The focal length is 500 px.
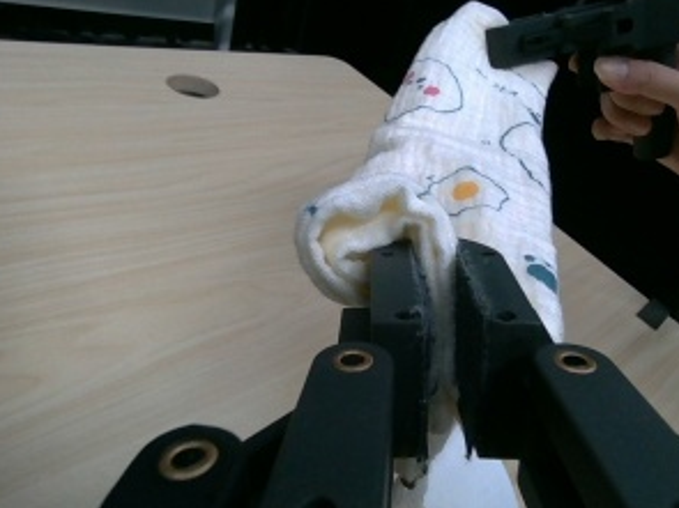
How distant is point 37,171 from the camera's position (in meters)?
0.353

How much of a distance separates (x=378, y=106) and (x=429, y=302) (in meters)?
0.541

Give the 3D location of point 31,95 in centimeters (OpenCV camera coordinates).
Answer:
(-24.3, -12.6, 41.9)

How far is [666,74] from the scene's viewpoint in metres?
0.265

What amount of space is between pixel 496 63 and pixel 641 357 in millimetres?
262

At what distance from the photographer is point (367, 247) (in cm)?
10.8

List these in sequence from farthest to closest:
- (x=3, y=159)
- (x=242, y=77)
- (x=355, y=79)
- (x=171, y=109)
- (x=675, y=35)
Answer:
(x=355, y=79) → (x=242, y=77) → (x=171, y=109) → (x=3, y=159) → (x=675, y=35)

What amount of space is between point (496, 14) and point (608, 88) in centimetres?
8.8

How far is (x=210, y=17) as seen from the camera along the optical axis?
1.882 m

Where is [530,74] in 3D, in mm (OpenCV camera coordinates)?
(115, -108, 289)

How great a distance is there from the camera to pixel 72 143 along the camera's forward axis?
15.20 inches

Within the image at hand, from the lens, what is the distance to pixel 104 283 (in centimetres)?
29.7

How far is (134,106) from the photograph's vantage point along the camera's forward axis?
449 mm

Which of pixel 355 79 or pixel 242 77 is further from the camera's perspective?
pixel 355 79

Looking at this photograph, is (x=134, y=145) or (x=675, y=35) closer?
(x=675, y=35)

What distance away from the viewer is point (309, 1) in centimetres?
174.0

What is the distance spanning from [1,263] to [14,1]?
1666 millimetres
